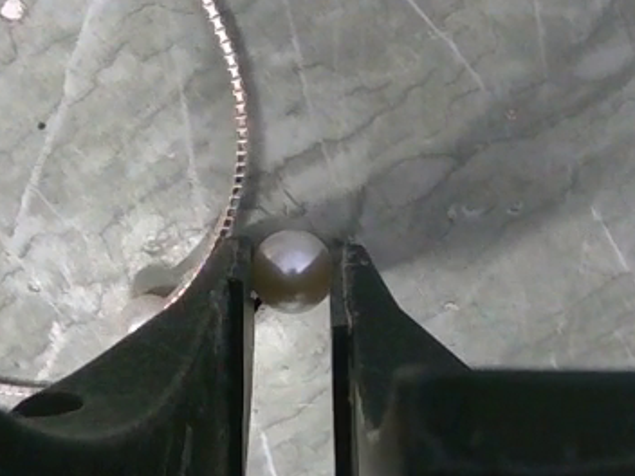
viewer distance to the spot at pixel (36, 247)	6.1 inches
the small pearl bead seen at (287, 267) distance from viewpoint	5.9 inches
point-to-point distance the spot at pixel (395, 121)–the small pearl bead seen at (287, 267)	1.4 inches
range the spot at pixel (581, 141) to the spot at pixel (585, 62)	0.6 inches
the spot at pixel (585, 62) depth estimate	5.2 inches
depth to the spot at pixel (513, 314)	6.2 inches
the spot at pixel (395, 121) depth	5.4 inches
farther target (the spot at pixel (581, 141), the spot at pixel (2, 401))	the spot at pixel (2, 401)
